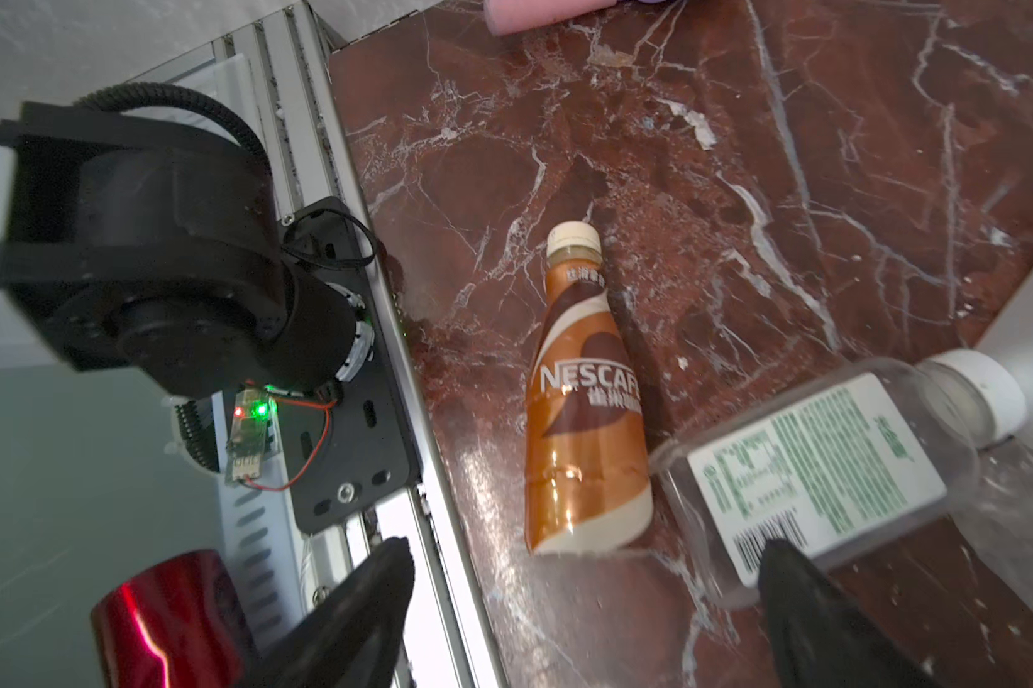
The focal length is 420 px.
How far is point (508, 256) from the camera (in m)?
0.28
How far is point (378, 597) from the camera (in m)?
0.08
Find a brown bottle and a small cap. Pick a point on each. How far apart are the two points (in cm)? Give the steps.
Brown bottle: at (590, 506), depth ~ 16.7 cm
Small cap: at (988, 376), depth ~ 18.7 cm
Offset across the image ~ 18.2 cm
Depth offset = 18.7 - 16.7 = 2.0 cm
Distance = sqrt(offset across the image**2 + depth offset**2) = sqrt(18.2**2 + 2.0**2) = 18.3 cm
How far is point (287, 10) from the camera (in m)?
0.39
